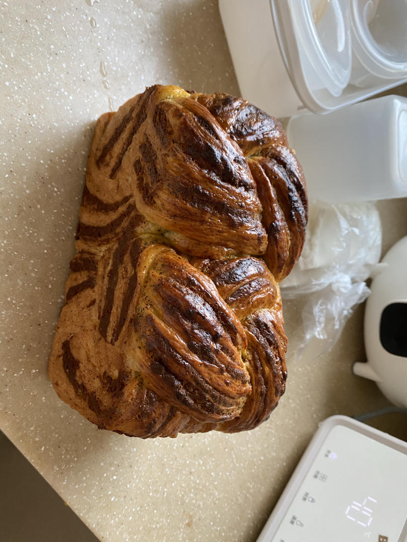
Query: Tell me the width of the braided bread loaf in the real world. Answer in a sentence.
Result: I'd put it at 106 millimetres.
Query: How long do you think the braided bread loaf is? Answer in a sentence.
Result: I make the braided bread loaf about 179 millimetres.
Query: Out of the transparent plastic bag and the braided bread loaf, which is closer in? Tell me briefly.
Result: Closer: the braided bread loaf
